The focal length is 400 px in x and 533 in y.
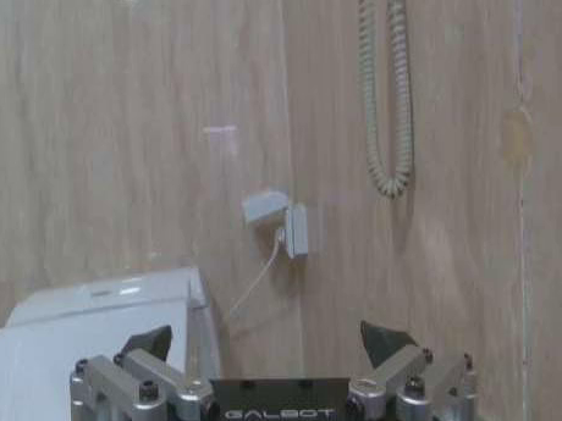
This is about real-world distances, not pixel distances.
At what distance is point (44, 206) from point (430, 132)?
975 mm

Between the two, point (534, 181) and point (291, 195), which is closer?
point (534, 181)

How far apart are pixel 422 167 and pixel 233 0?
0.775 metres

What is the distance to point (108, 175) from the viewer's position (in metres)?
1.045

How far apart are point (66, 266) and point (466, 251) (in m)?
0.982

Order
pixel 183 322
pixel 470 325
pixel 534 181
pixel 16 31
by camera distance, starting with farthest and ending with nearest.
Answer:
pixel 16 31
pixel 183 322
pixel 470 325
pixel 534 181

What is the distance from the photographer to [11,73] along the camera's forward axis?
3.278 feet

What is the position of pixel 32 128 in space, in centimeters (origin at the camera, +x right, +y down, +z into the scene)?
(-66.2, -16.4, 101.2)

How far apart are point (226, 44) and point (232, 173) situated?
267mm

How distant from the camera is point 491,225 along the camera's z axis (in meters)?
0.386

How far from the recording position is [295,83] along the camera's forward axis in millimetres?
1042

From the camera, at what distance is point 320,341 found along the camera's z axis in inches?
37.60

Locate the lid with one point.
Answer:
(61, 392)

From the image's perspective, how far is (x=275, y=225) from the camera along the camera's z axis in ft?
3.575

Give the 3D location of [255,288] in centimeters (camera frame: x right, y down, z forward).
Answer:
(-7.1, 16.2, 110.0)

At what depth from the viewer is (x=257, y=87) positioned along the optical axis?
3.595 ft

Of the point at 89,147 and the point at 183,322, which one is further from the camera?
the point at 89,147

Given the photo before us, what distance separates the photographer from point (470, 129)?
1.328ft
